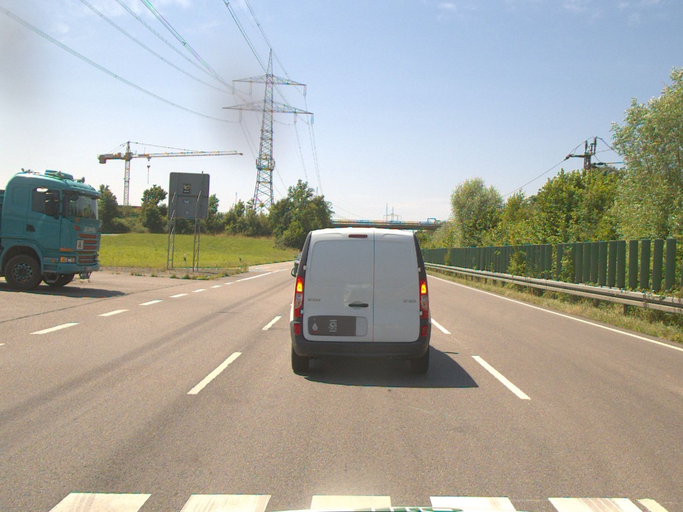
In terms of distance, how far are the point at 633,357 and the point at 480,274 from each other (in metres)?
24.9

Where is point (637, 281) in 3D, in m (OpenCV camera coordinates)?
(7.40, 0.62, 16.94)

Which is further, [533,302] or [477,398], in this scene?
[533,302]

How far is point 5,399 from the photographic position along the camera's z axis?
23.2 feet

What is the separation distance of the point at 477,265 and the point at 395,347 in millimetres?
30318

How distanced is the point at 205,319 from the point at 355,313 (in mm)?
7718

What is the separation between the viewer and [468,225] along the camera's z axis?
53.2m

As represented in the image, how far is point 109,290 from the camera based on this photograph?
2324cm

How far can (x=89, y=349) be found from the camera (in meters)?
10.7

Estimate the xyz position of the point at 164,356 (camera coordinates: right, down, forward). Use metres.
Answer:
(-2.51, 1.37, 9.94)

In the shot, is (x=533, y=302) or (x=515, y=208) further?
(x=515, y=208)

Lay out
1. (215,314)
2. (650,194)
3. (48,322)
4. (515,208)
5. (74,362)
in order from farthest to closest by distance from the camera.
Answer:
1. (515,208)
2. (650,194)
3. (215,314)
4. (48,322)
5. (74,362)

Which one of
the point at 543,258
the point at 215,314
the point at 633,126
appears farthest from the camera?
the point at 543,258

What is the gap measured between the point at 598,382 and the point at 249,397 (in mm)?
4153

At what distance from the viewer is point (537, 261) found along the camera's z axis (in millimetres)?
25723

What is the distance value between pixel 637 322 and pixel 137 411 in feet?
39.5

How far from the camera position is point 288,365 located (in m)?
9.09

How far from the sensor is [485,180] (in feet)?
183

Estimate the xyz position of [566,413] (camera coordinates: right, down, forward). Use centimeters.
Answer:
(217, 145, 658)

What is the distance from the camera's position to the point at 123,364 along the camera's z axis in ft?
29.8

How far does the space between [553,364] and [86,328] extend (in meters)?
8.54

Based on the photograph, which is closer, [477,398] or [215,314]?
[477,398]

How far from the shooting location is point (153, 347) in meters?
10.7
